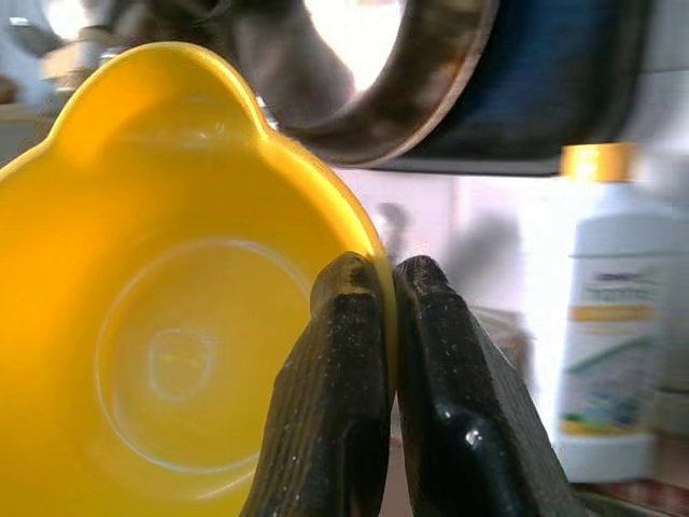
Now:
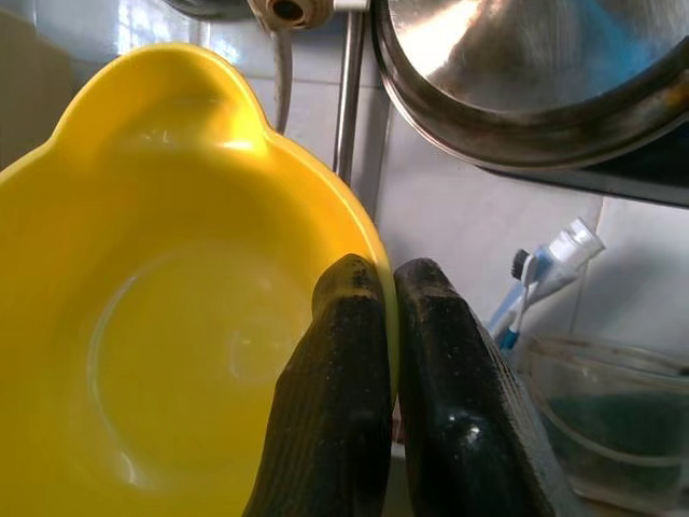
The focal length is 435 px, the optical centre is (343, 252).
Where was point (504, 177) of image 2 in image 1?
[377, 169]
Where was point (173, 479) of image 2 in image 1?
out of view
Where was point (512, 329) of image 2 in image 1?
hidden
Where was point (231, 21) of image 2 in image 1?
hidden
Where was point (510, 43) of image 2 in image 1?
[306, 68]
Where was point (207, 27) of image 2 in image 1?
hidden
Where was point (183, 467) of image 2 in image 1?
out of view
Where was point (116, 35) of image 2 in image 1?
hidden
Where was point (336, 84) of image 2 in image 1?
hidden
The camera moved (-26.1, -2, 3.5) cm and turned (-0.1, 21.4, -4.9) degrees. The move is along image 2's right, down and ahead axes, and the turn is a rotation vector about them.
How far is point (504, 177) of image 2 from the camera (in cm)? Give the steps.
Match in image 1: (377, 169)
Lens distortion: small
Corrected for the turn = (377, 169) rotated by (0.1, -21.4, 4.9) degrees = (218, 161)
Shift in x = 218 - 504 = -286 px
Pixels from centre = 218 - 343 = -125 px
Depth = (focal length * move right - pixels from centre * move ahead) / shift = (435 * (-26.1) - (-125) * 3.5) / (-286) = (-11353.5 - (-437.5)) / (-286) = -10916 / (-286) = 38.2 cm
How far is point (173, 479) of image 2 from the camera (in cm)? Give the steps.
Match in image 1: out of view, so can't triangulate
Depth by eye ≈ 13.2 cm
